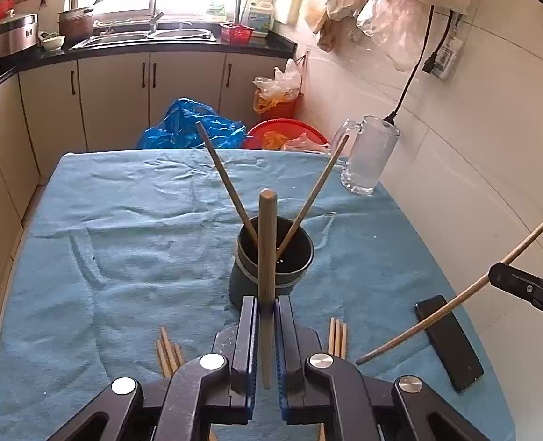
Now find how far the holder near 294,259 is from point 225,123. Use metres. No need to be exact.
Approx. 0.64 metres.

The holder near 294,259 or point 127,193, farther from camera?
Point 127,193.

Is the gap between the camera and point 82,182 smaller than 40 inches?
Yes.

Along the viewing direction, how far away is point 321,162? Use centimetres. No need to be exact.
Approx. 64 centimetres.

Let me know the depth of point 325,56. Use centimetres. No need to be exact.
Approx. 102 centimetres.

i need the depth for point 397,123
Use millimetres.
Approx. 715 millimetres.

